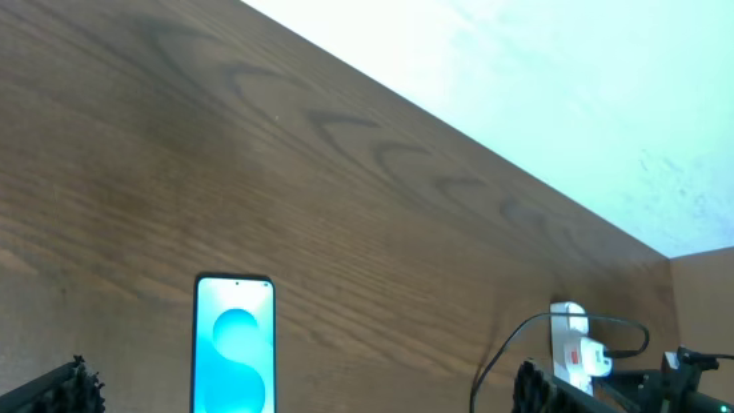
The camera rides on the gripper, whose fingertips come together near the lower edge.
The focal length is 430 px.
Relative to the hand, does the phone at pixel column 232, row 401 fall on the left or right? Left
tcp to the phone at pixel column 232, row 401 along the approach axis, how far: 198 millimetres
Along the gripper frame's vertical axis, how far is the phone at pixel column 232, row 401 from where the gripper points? Down: 212 millimetres
